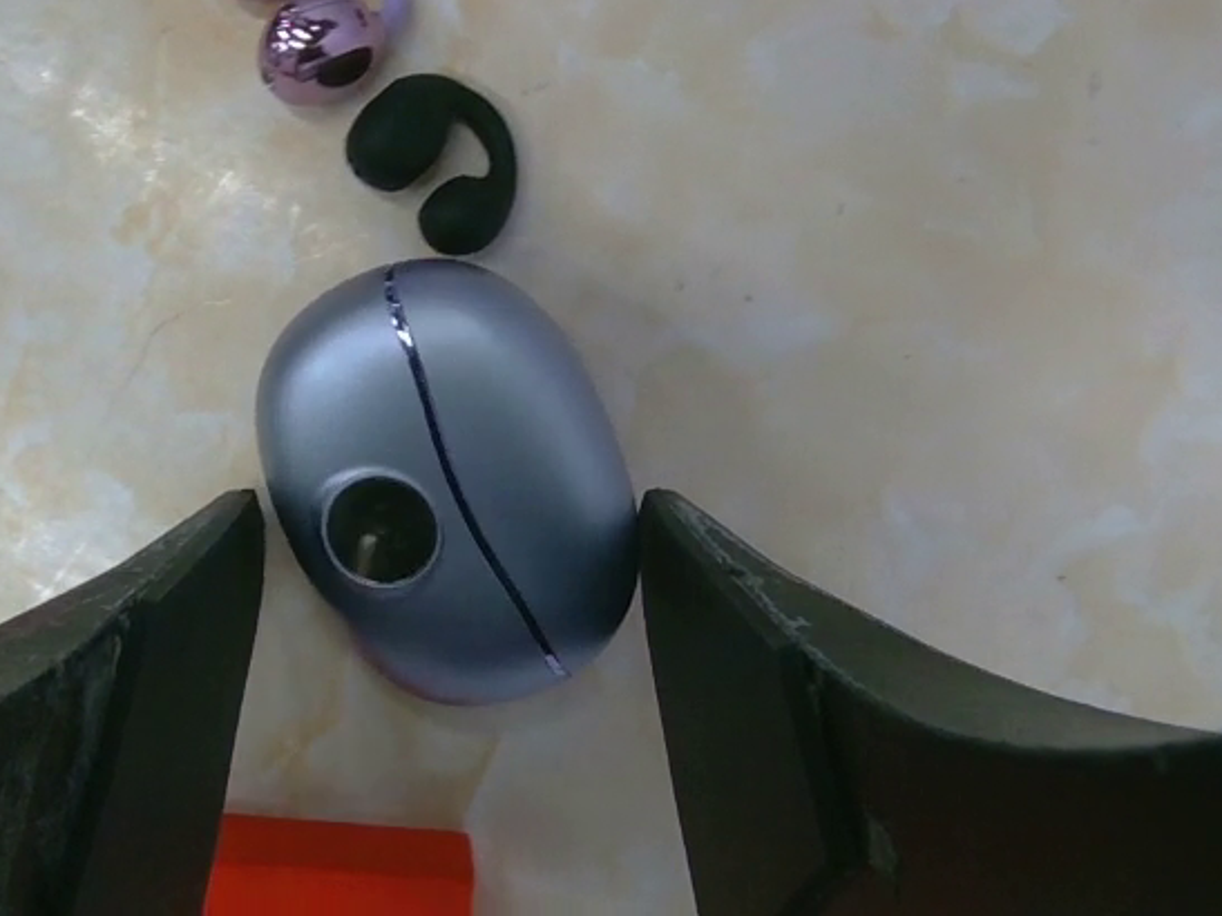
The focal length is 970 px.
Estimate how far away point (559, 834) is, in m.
0.160
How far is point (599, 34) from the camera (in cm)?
15.1
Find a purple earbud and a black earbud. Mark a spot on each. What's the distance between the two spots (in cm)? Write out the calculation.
Purple earbud: at (325, 34), depth ≈ 13.4 cm
Black earbud: at (405, 123), depth ≈ 14.2 cm
Difference in the image plane ≈ 1.5 cm
Depth difference = 14.2 − 13.4 = 0.8 cm
Straight-line distance = √(difference in the image plane² + depth difference²) = √(1.5² + 0.8²) = 1.7 cm
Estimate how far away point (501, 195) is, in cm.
14.4
